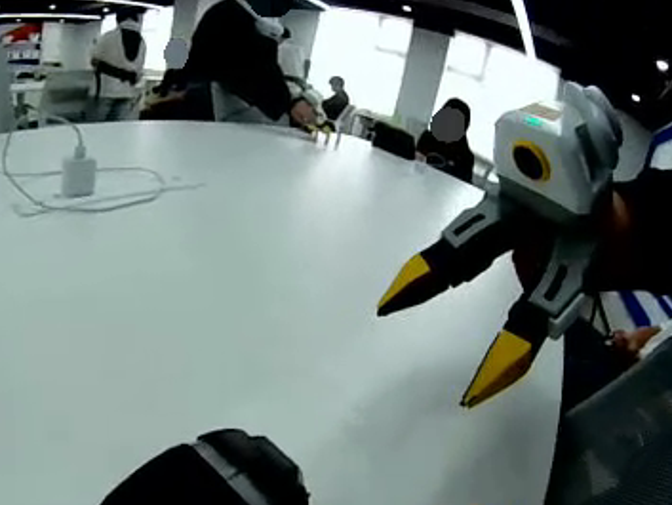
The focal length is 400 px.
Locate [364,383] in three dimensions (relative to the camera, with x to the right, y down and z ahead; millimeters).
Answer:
(25, 100, 303)

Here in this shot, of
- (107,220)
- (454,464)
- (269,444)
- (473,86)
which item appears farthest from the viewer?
(473,86)

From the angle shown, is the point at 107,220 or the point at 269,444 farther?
the point at 107,220

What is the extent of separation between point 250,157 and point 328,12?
618.4 centimetres

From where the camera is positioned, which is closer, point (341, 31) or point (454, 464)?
point (454, 464)

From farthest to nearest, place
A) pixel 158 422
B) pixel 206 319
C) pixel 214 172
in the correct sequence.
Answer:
1. pixel 214 172
2. pixel 206 319
3. pixel 158 422

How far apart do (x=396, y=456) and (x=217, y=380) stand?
5.30 inches

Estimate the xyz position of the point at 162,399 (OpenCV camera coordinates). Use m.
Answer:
(-0.106, 0.090, 0.221)

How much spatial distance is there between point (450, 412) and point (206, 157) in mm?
721

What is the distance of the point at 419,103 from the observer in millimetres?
5445

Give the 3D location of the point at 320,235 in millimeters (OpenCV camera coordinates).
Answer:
(-21, -24, 567)

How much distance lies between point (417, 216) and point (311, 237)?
0.394m

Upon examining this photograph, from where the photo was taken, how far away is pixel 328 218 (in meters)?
0.648

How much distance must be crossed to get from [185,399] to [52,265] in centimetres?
20.2

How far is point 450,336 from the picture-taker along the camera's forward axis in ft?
1.390

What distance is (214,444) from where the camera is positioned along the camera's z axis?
109 millimetres

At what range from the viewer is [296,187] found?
2.517ft

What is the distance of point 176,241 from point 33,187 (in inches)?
10.74

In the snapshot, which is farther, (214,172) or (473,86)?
(473,86)

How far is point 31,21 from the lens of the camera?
448.6cm

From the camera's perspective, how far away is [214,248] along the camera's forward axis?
432 mm

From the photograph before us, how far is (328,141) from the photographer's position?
1.636m

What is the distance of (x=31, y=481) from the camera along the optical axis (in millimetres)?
131
